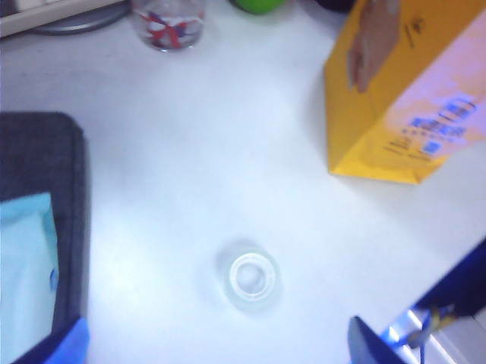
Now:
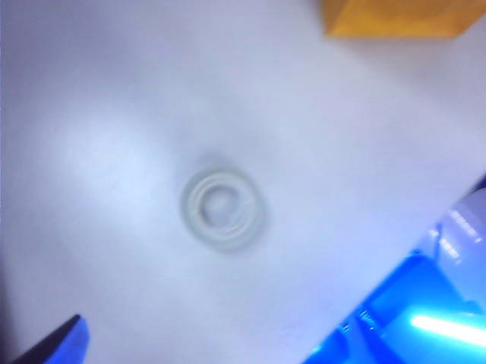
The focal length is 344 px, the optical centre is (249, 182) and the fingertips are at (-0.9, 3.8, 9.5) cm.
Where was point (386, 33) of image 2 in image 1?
[370, 176]
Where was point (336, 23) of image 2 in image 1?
[338, 165]
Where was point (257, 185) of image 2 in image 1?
[277, 264]
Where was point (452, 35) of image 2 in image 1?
[415, 183]
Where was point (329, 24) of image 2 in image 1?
[332, 164]
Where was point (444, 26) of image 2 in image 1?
[408, 177]
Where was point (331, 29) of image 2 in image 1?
[334, 167]
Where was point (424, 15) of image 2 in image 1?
[394, 169]
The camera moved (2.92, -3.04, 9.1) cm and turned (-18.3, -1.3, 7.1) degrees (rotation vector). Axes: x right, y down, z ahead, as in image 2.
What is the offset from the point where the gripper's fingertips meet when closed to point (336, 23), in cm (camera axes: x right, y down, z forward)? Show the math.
Same point in image 1: (338, 165)
Lens distortion: small, but the point shifts too little to triangulate reliably
Depth by eye ≈ 21.7 cm
Right of the camera = (x - centre x) * depth / focal length = (336 - 249) * 21.7 / 344 = 5.5 cm
Down from the camera = (y - centre y) * depth / focal length = (23 - 182) * 21.7 / 344 = -10.0 cm
From the fingertips = (right, down, depth) - fingertips = (5.5, -10.0, 21.7) - (-0.9, 3.8, 9.5) = (6.4, -13.8, 12.2) cm
Between the fingers? no
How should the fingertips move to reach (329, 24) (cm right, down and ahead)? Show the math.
Same point in image 1: (332, 164)
Lens distortion: small
With the camera's turn undone = (332, 164) rotated by (18.3, 1.3, -7.1) degrees = (337, 36)
Disparity in y = 36 - 24 = 12 px
Pixels from centre = 36 - 182 = -146 px
Depth = (focal length * move down - pixels from centre * move ahead) / disparity = (344 * (-3.04) - (-146) * 9.1) / 12 = (-1045.76 - (-1328.6)) / 12 = 282.84 / 12 = 23.6 cm
Right of the camera = (x - centre x) * depth / focal length = (329 - 249) * 23.6 / 344 = 5.5 cm
Down from the camera = (y - centre y) * depth / focal length = (24 - 182) * 23.6 / 344 = -10.8 cm
From the fingertips = (right, down, depth) - fingertips = (5.5, -10.8, 23.6) - (-0.9, 3.8, 9.5) = (6.4, -14.6, 14.1) cm
Between the fingers? no
